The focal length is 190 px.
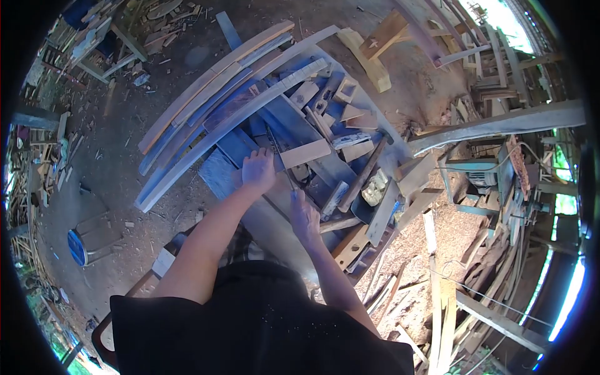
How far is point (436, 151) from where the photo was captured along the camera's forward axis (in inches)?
56.68

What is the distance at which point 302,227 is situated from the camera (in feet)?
1.503

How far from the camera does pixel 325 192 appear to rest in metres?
0.673

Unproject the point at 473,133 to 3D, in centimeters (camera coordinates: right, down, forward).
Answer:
(98.8, -31.0, 72.6)

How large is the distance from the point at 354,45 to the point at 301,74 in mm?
1043

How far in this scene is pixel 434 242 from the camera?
151.1 centimetres

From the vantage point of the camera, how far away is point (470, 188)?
4.711 feet

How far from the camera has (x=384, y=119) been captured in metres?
0.695

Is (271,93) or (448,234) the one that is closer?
(271,93)

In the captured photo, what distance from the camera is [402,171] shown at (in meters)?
0.665

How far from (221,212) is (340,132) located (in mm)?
507

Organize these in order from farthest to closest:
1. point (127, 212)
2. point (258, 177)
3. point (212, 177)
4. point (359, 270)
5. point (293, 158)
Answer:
1. point (127, 212)
2. point (359, 270)
3. point (212, 177)
4. point (293, 158)
5. point (258, 177)

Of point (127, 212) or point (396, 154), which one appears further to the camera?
point (127, 212)

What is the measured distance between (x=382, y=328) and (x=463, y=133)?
183.3cm

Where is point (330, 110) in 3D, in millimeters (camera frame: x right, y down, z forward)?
(109, -279, 651)

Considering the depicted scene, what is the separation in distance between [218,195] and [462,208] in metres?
2.069

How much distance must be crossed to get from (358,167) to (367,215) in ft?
0.578

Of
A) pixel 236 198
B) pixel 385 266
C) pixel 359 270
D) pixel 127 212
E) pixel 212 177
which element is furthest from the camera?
pixel 385 266

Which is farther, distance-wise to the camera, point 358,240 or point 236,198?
point 358,240

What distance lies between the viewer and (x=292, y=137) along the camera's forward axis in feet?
2.003

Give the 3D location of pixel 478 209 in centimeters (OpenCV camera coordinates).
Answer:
(185.0, 22.0, 134.7)

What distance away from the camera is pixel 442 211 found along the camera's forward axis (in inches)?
58.36

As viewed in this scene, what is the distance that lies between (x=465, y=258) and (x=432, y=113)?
1.838 m
